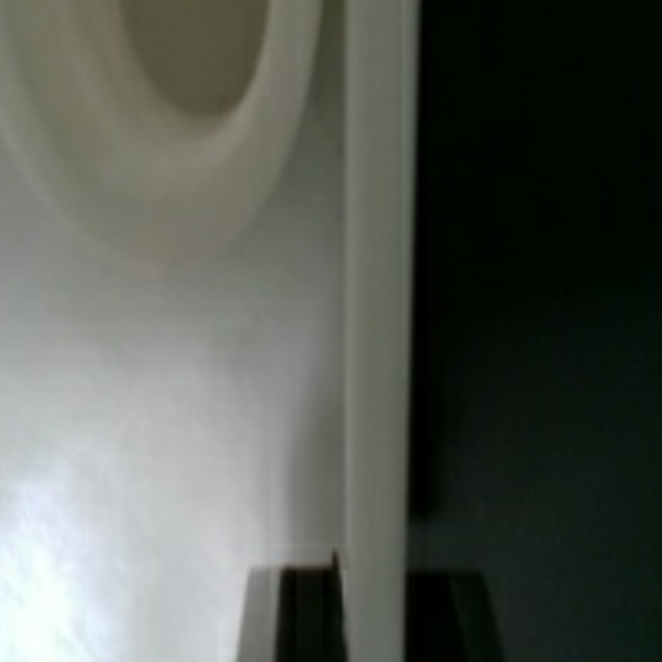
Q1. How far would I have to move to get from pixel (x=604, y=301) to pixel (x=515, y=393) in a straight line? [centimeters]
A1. Approximately 2.0 cm

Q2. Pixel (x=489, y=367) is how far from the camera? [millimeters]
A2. Approximately 109 mm

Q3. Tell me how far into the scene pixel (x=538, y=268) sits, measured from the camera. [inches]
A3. Approximately 4.1 in

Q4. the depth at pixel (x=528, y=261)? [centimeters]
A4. Approximately 10.4 cm

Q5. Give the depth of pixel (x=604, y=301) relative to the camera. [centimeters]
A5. Approximately 10.6 cm

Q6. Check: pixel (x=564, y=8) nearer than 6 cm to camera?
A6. Nope

